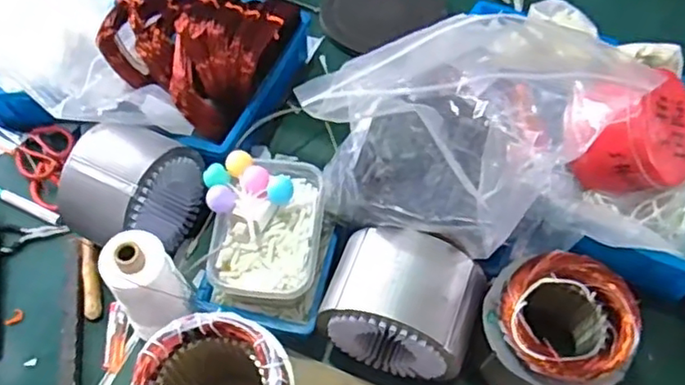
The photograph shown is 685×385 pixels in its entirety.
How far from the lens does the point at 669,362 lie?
73.4 centimetres

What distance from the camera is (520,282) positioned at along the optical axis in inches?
24.92

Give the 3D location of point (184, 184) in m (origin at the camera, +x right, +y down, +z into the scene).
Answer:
(-0.201, -0.009, 0.769)

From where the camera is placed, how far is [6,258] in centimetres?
80.0

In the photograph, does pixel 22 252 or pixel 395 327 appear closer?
pixel 395 327

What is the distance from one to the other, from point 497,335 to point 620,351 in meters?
0.113

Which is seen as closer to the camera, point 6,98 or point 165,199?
point 165,199

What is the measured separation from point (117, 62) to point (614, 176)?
2.097 ft

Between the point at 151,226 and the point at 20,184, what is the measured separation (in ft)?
0.902

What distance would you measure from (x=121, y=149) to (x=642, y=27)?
31.90 inches

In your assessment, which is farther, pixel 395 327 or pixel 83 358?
pixel 83 358

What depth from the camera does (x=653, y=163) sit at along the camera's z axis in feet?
2.345

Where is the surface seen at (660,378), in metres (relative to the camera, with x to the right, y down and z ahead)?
(0.362, 0.217, 0.725)

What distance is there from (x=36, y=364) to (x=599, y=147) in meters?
0.712

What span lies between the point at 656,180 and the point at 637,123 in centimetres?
6.7

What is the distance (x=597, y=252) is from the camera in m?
0.696

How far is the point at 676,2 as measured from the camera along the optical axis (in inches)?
42.52

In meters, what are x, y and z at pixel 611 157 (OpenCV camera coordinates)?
(0.297, -0.036, 0.728)

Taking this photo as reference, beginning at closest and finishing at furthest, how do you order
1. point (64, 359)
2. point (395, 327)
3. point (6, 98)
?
point (395, 327) → point (64, 359) → point (6, 98)

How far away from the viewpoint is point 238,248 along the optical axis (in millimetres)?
688

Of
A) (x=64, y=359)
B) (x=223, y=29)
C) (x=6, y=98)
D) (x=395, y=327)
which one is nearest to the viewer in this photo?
(x=395, y=327)

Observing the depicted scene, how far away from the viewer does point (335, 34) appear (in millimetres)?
1016

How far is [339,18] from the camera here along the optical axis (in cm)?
102.9
